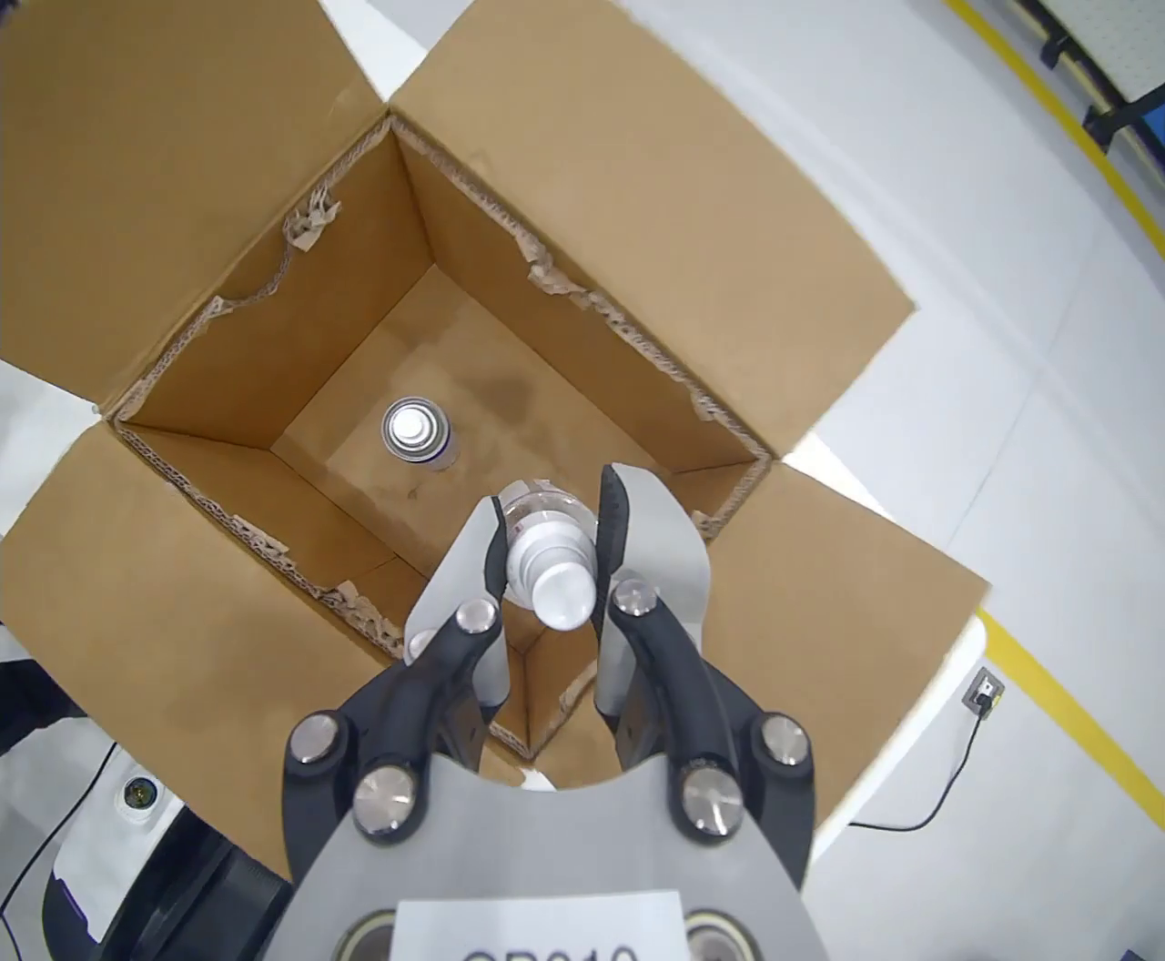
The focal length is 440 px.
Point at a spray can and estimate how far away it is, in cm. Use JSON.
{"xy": [414, 429], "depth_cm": 28.1}
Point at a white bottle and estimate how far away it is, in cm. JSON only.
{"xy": [540, 569], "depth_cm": 9.3}
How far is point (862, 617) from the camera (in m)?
0.24
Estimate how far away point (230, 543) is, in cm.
22.5
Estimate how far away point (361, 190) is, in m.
0.26
